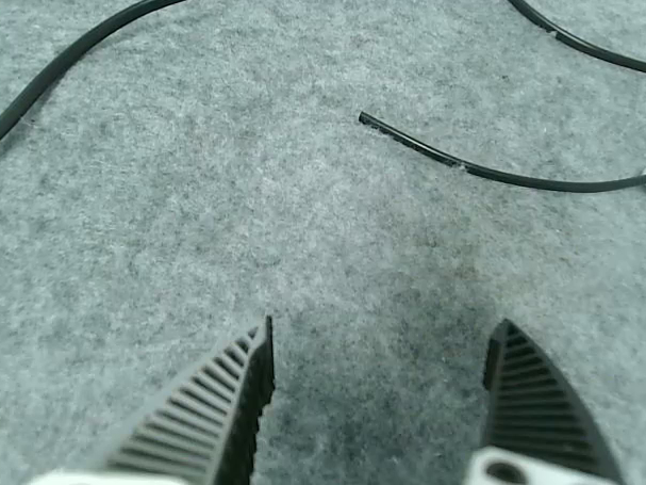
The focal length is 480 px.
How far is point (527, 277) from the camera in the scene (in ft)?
0.611

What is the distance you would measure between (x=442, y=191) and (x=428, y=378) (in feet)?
0.245

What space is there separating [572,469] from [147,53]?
7.87 inches

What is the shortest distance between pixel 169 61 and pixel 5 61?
0.062 metres

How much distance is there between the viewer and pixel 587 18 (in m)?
0.255

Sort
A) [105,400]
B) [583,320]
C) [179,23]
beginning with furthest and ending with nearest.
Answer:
[179,23] → [583,320] → [105,400]

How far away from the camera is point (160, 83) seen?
0.193 metres

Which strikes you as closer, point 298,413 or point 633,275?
point 298,413

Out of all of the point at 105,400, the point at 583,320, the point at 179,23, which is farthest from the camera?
the point at 179,23

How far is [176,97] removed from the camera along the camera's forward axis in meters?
0.192

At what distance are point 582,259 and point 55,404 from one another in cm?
19.5

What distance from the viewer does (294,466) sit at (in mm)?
148

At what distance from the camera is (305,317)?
0.167m

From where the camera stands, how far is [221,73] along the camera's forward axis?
200 mm

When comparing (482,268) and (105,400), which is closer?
(105,400)

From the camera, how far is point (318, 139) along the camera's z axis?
0.196m

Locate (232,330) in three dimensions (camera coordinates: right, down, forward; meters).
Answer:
(-0.030, 0.030, 0.161)

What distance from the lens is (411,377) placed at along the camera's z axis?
0.165 meters

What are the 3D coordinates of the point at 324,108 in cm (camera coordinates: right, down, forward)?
(0.0, -5.6, 20.2)

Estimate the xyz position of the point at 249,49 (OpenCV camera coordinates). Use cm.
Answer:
(-3.2, -8.3, 20.7)

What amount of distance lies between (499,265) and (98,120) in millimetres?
163

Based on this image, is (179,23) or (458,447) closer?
(458,447)

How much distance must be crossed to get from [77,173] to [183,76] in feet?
0.189
